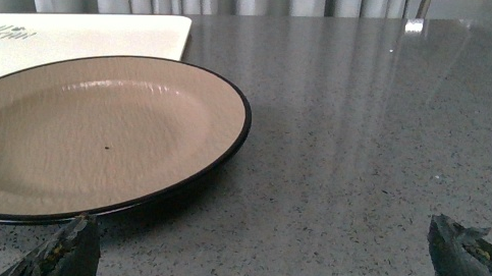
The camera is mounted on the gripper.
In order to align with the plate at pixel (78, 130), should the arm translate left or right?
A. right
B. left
B
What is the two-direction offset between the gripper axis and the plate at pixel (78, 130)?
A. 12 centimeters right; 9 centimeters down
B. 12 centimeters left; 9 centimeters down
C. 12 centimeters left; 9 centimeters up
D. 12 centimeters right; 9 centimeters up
B
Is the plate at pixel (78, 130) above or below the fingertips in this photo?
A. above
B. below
A
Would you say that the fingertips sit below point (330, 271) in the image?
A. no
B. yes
A
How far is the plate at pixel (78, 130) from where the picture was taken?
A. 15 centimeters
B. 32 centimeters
B
